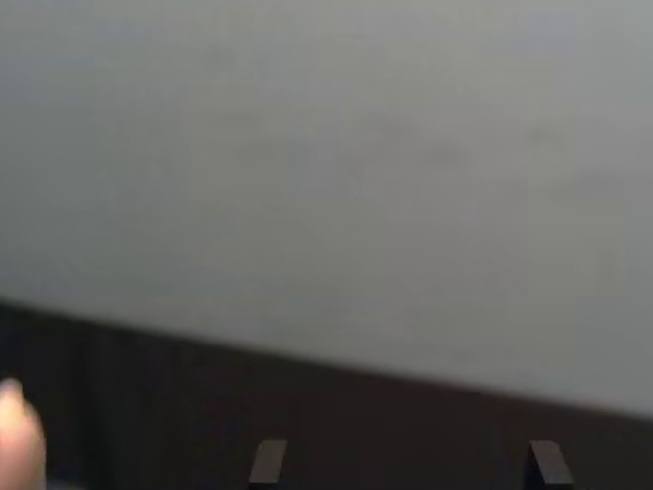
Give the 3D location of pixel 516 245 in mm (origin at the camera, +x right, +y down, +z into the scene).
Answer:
(124, 0, 378)

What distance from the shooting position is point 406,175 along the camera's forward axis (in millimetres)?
388

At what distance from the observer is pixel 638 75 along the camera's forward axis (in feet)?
1.05

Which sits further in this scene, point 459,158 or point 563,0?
point 459,158

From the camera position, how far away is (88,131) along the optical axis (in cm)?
46.2

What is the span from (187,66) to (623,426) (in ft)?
1.23

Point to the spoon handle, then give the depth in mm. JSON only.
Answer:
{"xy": [2, 489], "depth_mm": 133}

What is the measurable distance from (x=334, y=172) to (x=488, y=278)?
0.415 ft

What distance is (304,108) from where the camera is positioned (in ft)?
1.30

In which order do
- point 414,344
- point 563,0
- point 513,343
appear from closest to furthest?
1. point 563,0
2. point 513,343
3. point 414,344

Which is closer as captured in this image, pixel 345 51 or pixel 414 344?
pixel 345 51

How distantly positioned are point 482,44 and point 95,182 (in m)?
0.31

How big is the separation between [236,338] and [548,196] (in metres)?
0.26

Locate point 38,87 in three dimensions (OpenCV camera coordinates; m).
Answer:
(-0.213, -0.116, 0.464)

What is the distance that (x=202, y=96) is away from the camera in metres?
0.42

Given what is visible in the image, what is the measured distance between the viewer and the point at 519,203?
36.9 cm

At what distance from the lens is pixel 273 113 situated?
0.41 meters

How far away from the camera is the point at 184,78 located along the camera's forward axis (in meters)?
0.42
